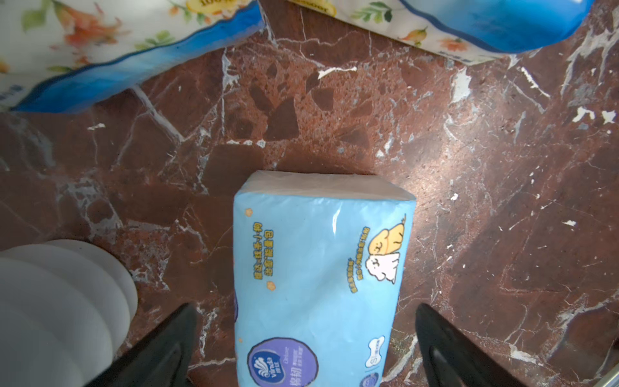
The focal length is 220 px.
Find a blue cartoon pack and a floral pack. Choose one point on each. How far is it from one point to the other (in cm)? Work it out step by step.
Blue cartoon pack: at (323, 229), depth ≈ 11.0 cm
Floral pack: at (80, 49), depth ≈ 8.5 cm
Gap across the image ≈ 12.0 cm
Depth gap = 11.0 - 8.5 = 2.5 cm
Distance = √(gap across the image² + depth gap²) = √(12.0² + 2.5²) = 12.3 cm
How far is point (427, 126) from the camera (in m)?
0.161
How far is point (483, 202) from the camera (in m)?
0.180
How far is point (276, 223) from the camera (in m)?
0.109
